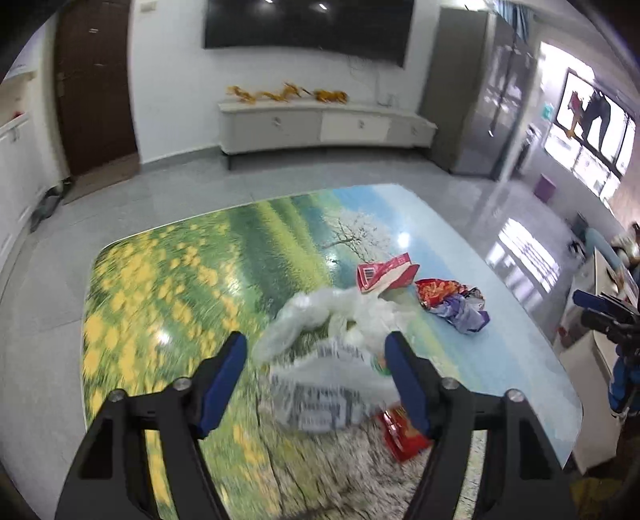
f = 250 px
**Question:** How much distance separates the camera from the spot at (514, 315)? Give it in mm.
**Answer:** 275

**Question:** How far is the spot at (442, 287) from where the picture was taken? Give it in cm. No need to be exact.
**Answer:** 27

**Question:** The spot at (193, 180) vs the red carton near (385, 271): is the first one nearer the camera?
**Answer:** Nope

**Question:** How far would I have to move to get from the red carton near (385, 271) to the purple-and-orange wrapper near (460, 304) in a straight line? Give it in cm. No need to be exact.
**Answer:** 10

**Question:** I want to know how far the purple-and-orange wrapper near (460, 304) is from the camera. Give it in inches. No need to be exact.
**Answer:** 9

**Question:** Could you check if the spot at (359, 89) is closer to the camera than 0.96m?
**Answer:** Nope

